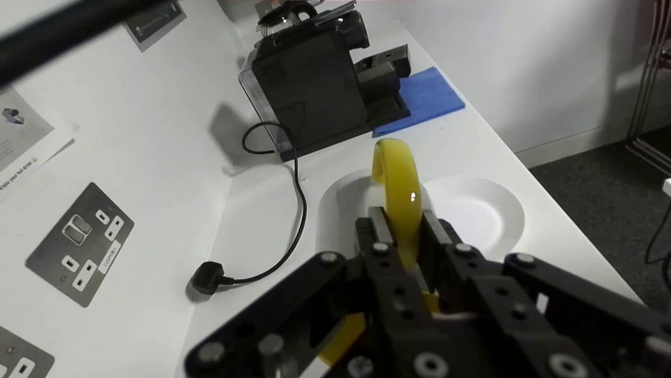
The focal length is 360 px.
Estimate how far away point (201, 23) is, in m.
1.022
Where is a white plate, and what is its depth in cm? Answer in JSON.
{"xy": [474, 202], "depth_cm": 54.1}
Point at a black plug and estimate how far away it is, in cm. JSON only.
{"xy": [208, 277], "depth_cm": 57.6}
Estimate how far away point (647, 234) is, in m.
1.318
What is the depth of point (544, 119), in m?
1.599
